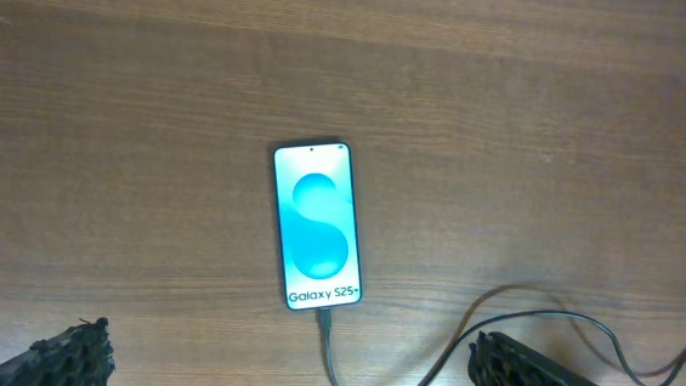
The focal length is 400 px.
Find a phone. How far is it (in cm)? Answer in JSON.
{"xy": [312, 166], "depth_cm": 38.0}
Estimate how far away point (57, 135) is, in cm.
35.9
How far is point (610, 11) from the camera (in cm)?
42.7
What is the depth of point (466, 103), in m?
0.41
